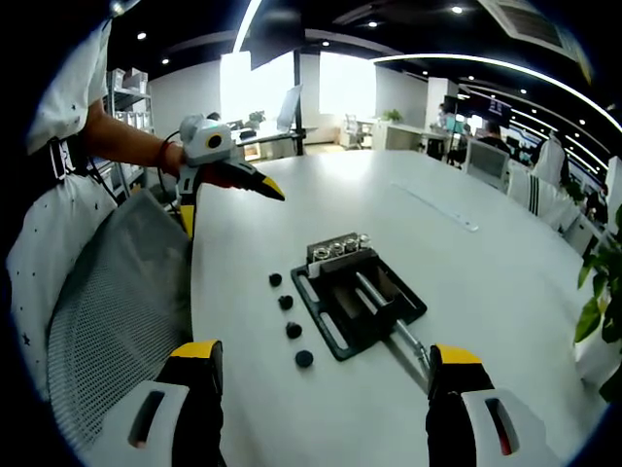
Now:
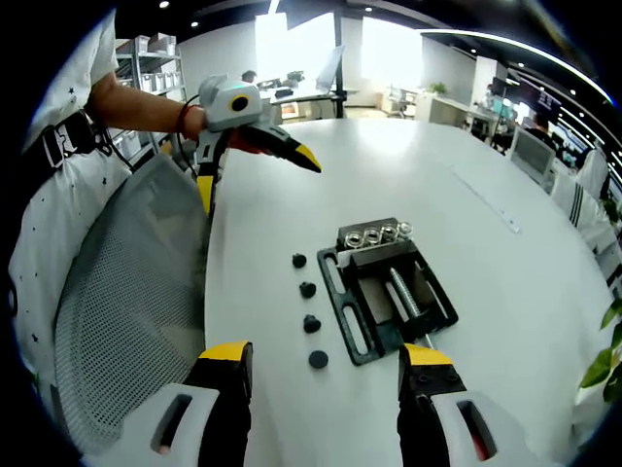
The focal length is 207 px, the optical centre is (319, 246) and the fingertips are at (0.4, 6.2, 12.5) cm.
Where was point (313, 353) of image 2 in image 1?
[299, 354]
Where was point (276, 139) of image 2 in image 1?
[245, 173]
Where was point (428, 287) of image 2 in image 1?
[393, 287]
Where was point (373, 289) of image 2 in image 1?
[344, 293]
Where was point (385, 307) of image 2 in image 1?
[356, 306]
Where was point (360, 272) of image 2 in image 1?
[330, 283]
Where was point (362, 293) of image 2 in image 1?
[335, 297]
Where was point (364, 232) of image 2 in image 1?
[330, 246]
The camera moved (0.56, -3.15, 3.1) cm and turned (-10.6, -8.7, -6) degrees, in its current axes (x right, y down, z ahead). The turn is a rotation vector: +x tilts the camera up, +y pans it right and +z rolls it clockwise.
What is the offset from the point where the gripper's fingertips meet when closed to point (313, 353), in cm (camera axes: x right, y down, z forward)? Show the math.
In image 1: (299, 354)
Lens distortion: small
Corrected for the turn = (299, 354) rotated by (10.6, 8.7, 6) degrees = (322, 308)
Disparity in y = 308 - 353 = -45 px
Pixels from centre = 308 - 246 = 62 px
Depth = (focal length × move down - pixels from centre × move ahead) / disparity = (207 × (-3.15) - 62 × 3.1) / (-45) = (-652.05 - 192.2) / (-45) = -844.25 / (-45) = 18.8 cm
Right of the camera ≈ -0.6 cm
Down from the camera ≈ 10.7 cm
Offset = (right, down, depth) - fingertips = (-0.6, 10.7, 18.8) - (0.4, 6.2, 12.5) = (-1.0, 4.5, 6.3) cm
Between the fingers? no
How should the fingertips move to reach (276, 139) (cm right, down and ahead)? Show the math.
In image 1: (245, 173)
Lens distortion: too large to triangulate
Estimated depth ≈ 26.6 cm
Right of the camera ≈ -6.2 cm
Down from the camera ≈ -15.5 cm
Offset = (right, down, depth) - fingertips = (-6.2, -15.5, 26.6) - (0.4, 6.2, 12.5) = (-6.6, -21.7, 14.1) cm
Between the fingers? no
